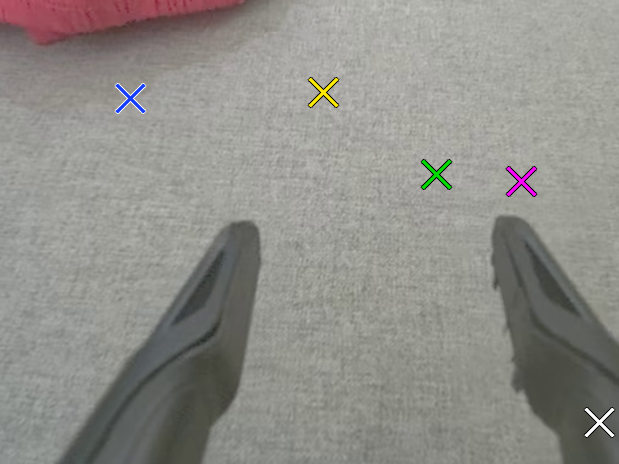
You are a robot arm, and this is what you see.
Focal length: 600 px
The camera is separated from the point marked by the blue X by 21.4 cm.
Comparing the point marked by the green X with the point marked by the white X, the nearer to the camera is the point marked by the white X.
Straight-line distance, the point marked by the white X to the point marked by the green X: 13.2 cm.
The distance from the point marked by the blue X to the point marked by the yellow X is 6.7 cm.
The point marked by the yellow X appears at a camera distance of 21.5 cm.
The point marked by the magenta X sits 19.1 cm from the camera.
